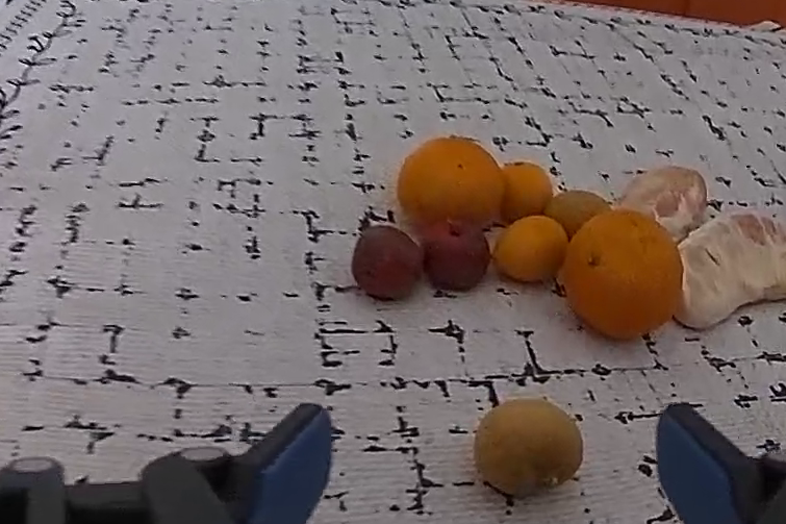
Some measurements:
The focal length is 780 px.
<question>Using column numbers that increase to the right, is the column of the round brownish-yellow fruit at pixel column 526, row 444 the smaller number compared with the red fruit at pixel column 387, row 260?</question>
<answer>no</answer>
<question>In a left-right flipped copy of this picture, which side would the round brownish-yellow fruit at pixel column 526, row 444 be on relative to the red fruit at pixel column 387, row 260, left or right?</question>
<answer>left</answer>
